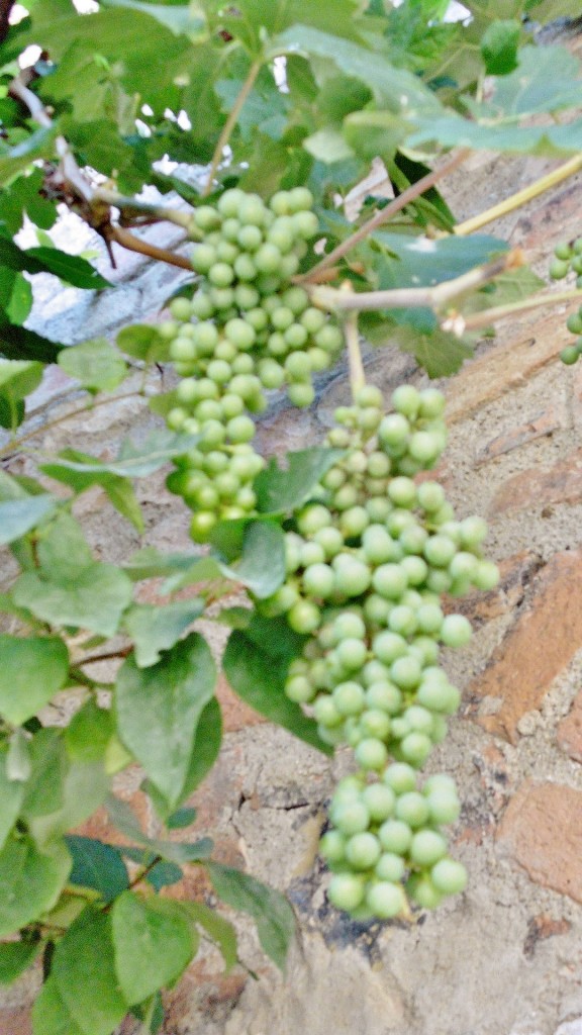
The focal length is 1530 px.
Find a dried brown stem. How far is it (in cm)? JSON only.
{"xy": [386, 214], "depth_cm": 69.8}
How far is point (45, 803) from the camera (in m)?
0.663
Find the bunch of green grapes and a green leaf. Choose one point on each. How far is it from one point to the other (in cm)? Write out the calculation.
Bunch of green grapes: pixel (384, 642), depth ≈ 59.2 cm
Green leaf: pixel (165, 712), depth ≈ 61.2 cm
Difference across the image ≈ 9.1 cm
Depth difference = 61.2 - 59.2 = 2.0 cm
Distance = sqrt(difference across the image^2 + depth difference^2) = sqrt(9.1^2 + 2.0^2) = 9.3 cm
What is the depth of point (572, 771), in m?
0.751
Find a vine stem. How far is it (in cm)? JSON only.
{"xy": [414, 293], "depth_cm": 64.8}
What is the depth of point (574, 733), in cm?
76.3
